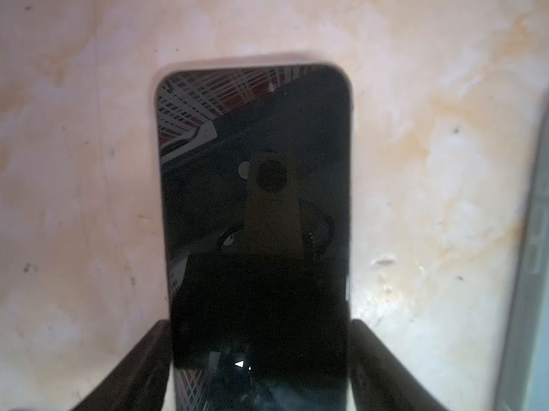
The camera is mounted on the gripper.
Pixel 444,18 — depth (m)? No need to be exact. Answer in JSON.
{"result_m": 0.09}
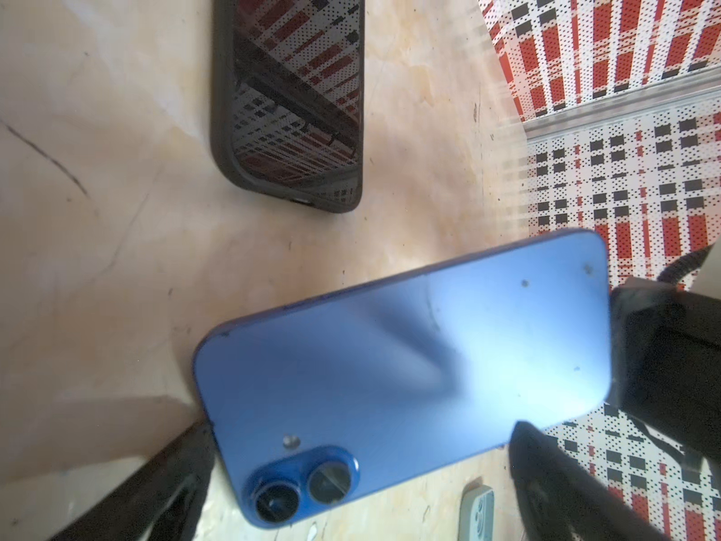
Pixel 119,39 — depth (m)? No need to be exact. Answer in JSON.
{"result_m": 0.08}
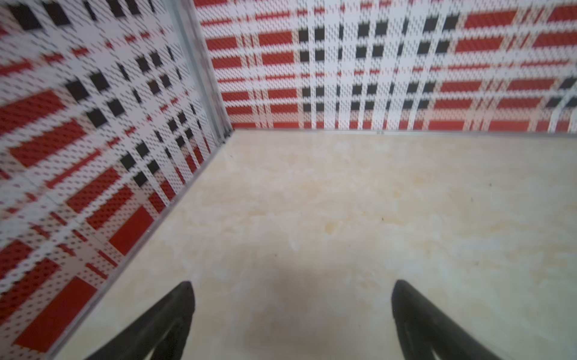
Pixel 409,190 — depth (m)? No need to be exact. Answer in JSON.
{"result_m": 0.30}
